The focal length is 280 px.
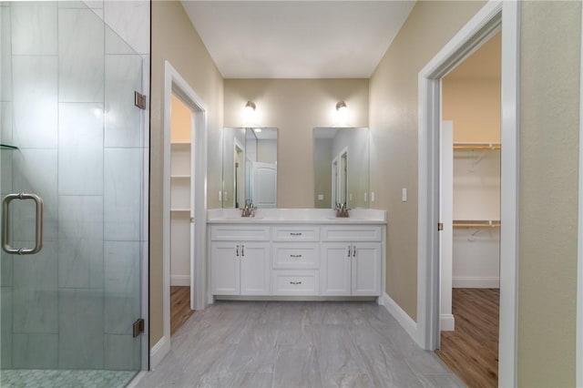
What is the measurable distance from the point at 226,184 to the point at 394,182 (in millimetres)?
1997

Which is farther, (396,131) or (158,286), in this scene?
(396,131)

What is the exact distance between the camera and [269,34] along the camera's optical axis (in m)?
2.66

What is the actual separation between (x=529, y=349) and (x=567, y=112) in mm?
932

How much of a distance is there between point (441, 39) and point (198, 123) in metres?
2.21

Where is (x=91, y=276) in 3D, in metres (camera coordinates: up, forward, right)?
(-0.47, 1.58, -1.13)

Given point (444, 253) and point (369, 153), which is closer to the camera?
point (444, 253)

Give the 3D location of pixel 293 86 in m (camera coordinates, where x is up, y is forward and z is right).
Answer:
(1.38, 3.61, 0.03)

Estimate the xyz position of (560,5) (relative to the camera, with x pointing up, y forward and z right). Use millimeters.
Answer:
(690, 1019, 982)

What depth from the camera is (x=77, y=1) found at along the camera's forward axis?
1478mm

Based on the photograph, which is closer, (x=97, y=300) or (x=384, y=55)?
(x=97, y=300)

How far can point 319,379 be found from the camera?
1704mm

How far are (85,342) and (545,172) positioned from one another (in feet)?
7.75

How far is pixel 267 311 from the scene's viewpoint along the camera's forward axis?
9.12 ft

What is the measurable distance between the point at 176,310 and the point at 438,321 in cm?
237

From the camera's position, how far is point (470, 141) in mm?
3482

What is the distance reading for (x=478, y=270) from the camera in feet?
11.7

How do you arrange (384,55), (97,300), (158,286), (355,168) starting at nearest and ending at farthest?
(97,300) < (158,286) < (384,55) < (355,168)

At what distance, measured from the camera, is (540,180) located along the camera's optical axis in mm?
1093

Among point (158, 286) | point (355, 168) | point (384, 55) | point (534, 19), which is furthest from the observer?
point (355, 168)

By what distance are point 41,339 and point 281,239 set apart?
6.53 feet

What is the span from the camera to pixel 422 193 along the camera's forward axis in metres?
2.10

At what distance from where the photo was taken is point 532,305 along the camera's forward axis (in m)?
1.12
